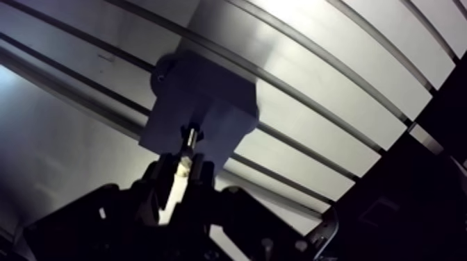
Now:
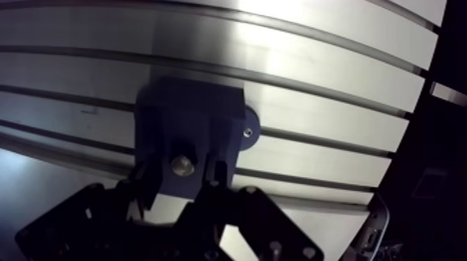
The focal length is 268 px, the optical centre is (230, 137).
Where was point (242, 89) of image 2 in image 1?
[254, 84]
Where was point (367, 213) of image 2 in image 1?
[319, 220]
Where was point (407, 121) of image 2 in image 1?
[379, 156]
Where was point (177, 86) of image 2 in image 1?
[201, 65]
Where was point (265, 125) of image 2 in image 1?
[261, 121]
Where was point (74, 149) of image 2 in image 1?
[78, 87]
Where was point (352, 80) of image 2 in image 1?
[347, 107]
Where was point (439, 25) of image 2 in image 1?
[437, 89]
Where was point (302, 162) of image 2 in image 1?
[280, 160]
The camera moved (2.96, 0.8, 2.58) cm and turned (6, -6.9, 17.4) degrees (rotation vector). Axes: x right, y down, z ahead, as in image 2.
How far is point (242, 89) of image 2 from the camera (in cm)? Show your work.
Same point in image 1: (254, 84)
Lens distortion: small
Without the rotation = (254, 84) rotated by (-6, 6.9, -17.4) degrees = (273, 102)
Disparity in x = 273 − 242 = 31 px
Pixels from centre = 273 − 230 = 43 px
Depth = (focal length × move right − pixels from centre × move ahead) ÷ disparity = (268 × 2.96 − 43 × 2.58) ÷ 31 = (793.28 − 110.94) ÷ 31 = 682.34 ÷ 31 = 22.0 cm
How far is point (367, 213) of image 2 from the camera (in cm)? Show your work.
Same point in image 1: (319, 220)
Lens distortion: too large to triangulate
Depth by eye ≈ 28.9 cm
